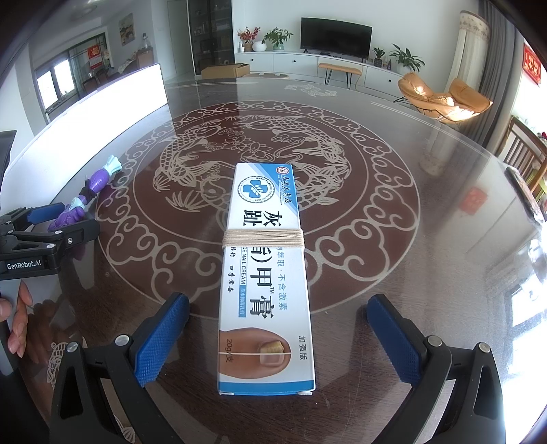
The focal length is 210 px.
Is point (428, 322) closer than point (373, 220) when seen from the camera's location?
Yes

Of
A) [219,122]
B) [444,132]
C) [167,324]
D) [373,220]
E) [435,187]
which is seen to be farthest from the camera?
[444,132]

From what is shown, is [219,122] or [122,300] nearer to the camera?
[122,300]

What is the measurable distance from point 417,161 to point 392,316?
0.216 m

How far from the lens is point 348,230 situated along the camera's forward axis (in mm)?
144

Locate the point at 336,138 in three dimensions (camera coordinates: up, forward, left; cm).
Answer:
(11.4, 22.5, -7.0)

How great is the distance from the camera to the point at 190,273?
124 millimetres

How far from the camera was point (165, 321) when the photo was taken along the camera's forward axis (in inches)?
3.19

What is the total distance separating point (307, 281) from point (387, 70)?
2.843m

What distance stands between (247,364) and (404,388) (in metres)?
0.092

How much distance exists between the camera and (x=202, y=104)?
1.031 ft

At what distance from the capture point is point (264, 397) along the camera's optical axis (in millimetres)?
83

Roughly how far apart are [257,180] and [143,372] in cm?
12.3

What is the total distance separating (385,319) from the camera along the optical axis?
0.085 m

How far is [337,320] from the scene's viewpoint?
107 millimetres

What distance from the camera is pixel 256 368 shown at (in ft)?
0.231

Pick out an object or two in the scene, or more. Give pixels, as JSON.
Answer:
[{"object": "wand", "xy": [85, 196]}]

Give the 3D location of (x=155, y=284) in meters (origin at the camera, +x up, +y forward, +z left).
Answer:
(-0.033, 0.119, 0.080)
